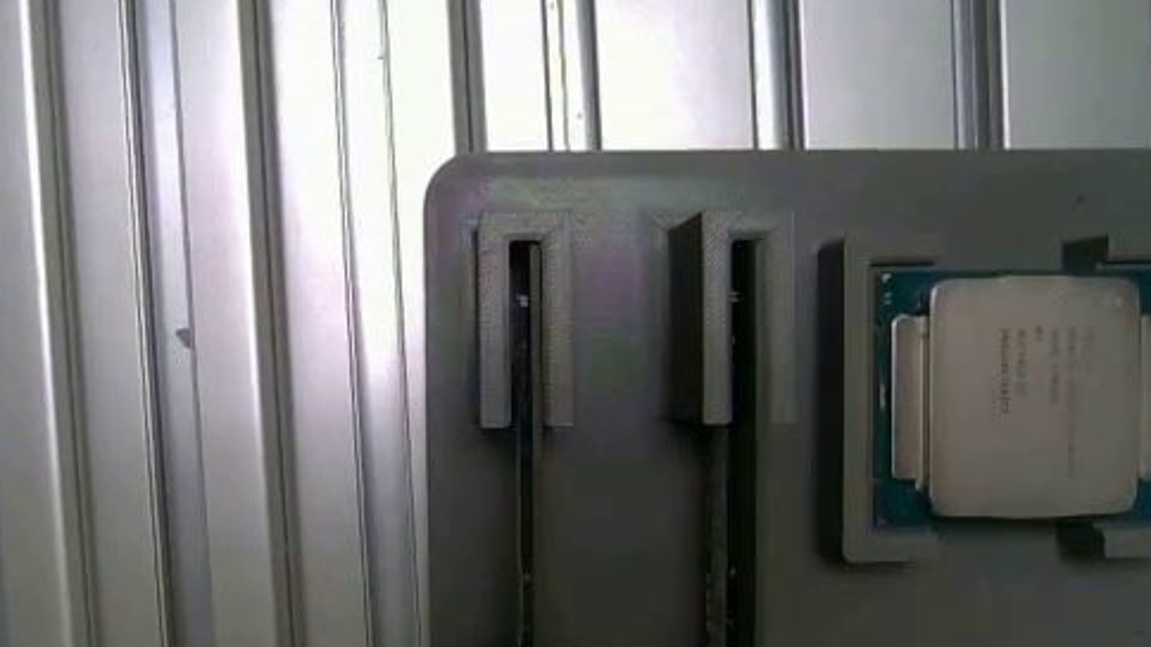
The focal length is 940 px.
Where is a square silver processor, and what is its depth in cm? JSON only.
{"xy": [1033, 353], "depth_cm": 16.3}
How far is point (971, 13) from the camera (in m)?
0.182
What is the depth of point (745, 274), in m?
0.155
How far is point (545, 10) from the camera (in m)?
0.180
